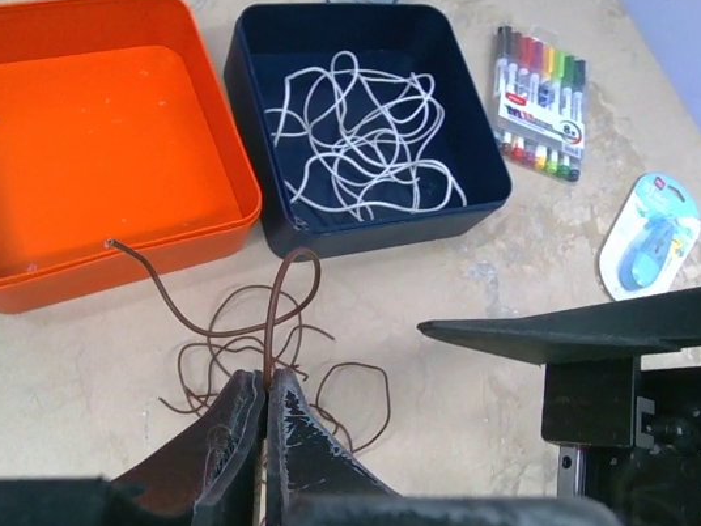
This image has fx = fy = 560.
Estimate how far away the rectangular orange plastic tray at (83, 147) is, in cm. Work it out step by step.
Actual size: about 19.4 cm
Edges: (45, 0), (121, 283)
Size in the image = sqrt((121 - 45)^2 + (283 - 0)^2) = 293 px
Depth = focal length * actual size / size in the image = 560 * 19.4 / 293 = 37.1 cm
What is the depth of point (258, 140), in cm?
39.8
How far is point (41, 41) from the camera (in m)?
0.394
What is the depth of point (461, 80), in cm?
45.7
